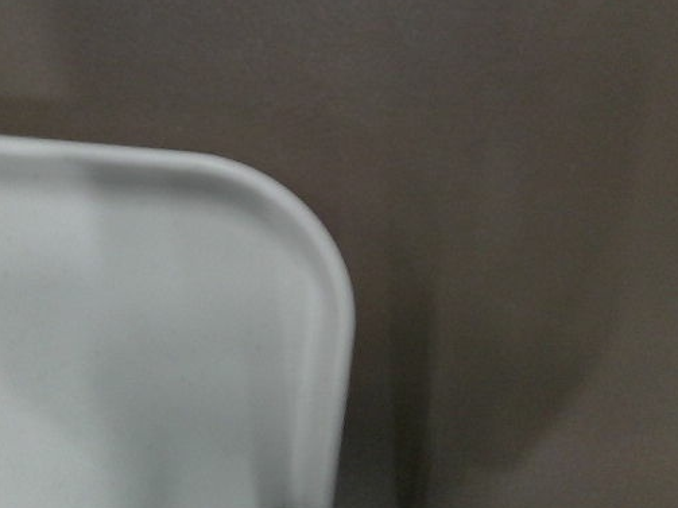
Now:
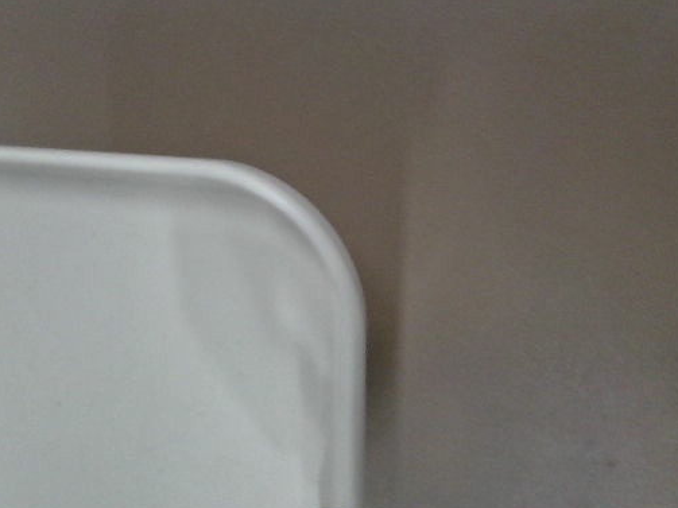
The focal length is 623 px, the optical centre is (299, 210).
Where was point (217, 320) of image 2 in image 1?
out of view
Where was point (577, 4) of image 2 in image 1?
out of view
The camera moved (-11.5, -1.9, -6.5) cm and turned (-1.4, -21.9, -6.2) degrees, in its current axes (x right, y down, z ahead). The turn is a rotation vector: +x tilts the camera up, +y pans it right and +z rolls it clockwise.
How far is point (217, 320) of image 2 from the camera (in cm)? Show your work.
In image 1: out of view, so can't triangulate
Estimated depth ≈ 23.1 cm
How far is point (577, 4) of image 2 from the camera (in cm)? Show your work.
In image 1: out of view, so can't triangulate
Estimated depth ≈ 20.0 cm
